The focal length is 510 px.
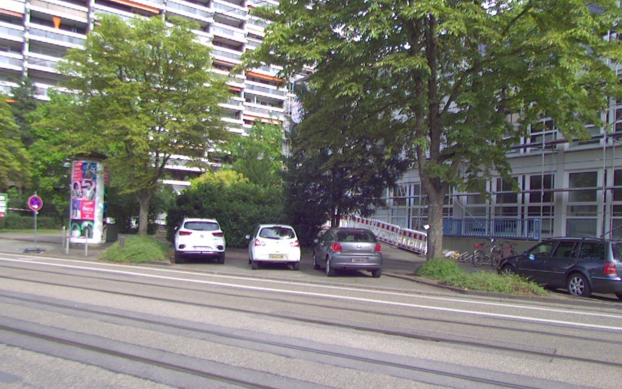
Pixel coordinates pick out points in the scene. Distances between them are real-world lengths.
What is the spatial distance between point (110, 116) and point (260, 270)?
10.4 meters

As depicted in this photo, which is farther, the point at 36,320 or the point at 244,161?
the point at 244,161

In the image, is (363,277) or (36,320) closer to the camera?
(36,320)

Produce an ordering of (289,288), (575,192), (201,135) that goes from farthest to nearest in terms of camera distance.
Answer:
(575,192) > (201,135) > (289,288)

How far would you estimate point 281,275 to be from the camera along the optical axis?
15296 mm

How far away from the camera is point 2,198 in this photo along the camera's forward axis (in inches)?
1660

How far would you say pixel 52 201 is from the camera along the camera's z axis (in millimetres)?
42090

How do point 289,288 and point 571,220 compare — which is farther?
point 571,220

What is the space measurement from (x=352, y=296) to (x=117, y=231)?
22358mm

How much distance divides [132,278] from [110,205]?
17.6 m

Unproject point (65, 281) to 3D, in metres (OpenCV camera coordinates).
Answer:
(-5.74, 1.95, 11.83)

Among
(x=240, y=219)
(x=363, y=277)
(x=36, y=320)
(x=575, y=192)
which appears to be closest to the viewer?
(x=36, y=320)

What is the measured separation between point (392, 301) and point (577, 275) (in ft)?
16.6

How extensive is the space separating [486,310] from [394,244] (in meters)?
18.1

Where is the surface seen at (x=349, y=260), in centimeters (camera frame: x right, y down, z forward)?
(112, 184, 1463)

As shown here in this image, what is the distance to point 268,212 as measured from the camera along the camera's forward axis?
2429 cm

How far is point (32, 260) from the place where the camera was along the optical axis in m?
18.1

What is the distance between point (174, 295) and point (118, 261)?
896 cm

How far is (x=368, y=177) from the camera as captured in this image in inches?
756

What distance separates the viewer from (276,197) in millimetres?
27143

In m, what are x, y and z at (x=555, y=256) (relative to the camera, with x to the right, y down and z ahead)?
(6.29, 1.54, 12.90)

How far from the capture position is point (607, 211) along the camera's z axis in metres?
19.2

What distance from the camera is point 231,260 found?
2060 cm
